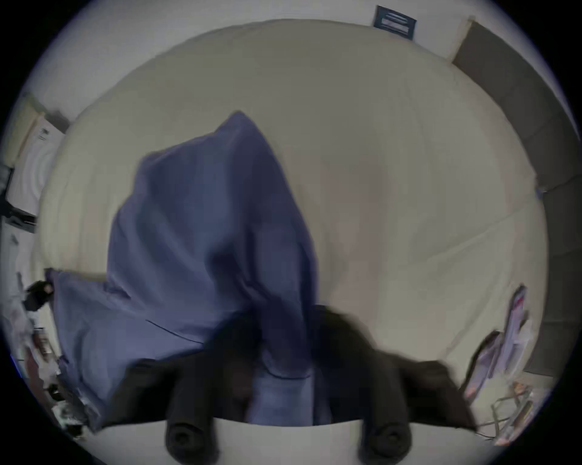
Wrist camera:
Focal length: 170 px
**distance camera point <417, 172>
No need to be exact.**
Close to 12cm.

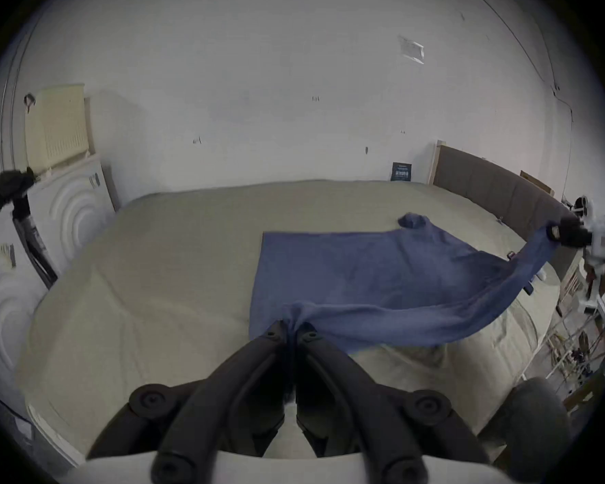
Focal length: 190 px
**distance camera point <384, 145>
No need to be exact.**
Close to 107cm.

